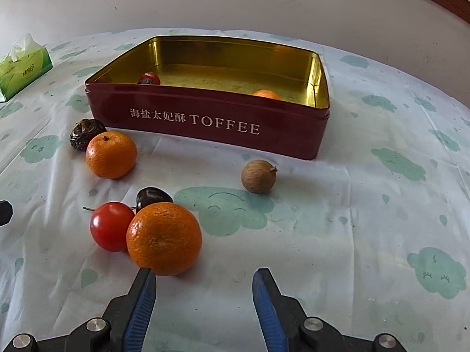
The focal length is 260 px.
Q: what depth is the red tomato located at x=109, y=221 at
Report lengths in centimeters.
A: Roughly 14.9 cm.
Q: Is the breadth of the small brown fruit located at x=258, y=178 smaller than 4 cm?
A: Yes.
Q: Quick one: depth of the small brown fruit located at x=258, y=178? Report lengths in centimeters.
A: Roughly 17.7 cm.
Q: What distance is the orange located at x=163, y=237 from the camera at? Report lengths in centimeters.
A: Roughly 13.3 cm.
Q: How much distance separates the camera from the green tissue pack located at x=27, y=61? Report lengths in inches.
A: Roughly 14.1 in.
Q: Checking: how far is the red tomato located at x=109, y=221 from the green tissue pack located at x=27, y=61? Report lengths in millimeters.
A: Roughly 457 mm.
